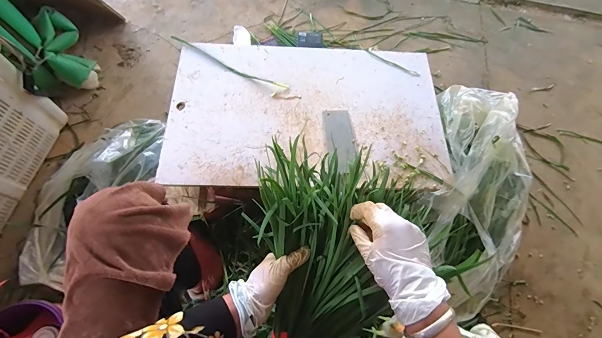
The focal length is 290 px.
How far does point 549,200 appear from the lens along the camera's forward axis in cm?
99.7

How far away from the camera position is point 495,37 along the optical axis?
1.290 m

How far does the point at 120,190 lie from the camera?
45.2cm

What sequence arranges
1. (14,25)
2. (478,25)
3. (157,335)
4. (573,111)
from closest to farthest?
1. (157,335)
2. (14,25)
3. (573,111)
4. (478,25)

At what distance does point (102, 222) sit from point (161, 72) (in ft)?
2.822

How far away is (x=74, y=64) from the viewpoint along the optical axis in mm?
1008

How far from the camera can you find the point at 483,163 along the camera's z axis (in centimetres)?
64.7

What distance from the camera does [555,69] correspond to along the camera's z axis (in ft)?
3.986

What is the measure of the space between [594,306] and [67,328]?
4.251 feet

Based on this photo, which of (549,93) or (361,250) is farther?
(549,93)

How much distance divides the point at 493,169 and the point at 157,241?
68.7 cm

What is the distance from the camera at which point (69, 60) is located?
1009 mm

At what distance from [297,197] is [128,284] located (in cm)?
26.4

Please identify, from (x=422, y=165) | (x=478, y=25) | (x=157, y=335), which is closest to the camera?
(x=157, y=335)

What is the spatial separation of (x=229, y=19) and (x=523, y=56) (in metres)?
1.256

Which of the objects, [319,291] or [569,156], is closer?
[319,291]

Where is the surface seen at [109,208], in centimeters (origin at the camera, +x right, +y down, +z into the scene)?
(-27.8, 5.7, 42.5)

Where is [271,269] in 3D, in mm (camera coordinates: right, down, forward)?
(-42, 143, 415)

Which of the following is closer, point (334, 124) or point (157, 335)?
point (157, 335)

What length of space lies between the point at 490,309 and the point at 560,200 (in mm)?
479

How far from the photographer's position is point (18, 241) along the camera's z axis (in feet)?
2.785

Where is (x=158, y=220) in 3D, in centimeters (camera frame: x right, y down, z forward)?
(-23.4, 8.5, 48.0)

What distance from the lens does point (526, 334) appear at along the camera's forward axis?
32.99 inches
